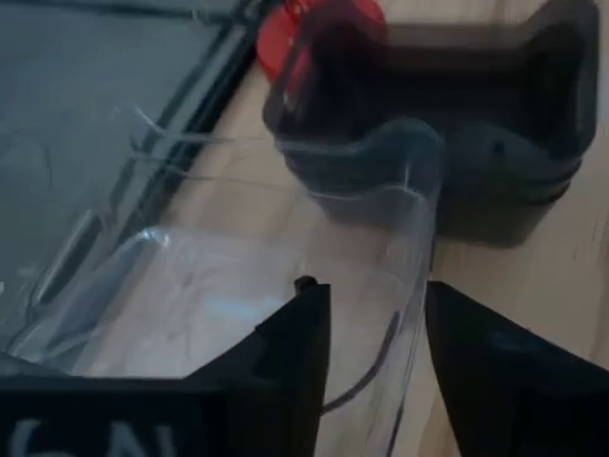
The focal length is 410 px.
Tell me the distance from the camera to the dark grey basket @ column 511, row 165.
21.9 centimetres
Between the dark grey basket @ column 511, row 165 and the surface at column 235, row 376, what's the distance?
21.0 centimetres
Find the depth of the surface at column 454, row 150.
23.2 centimetres
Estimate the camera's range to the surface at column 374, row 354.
30.0 centimetres
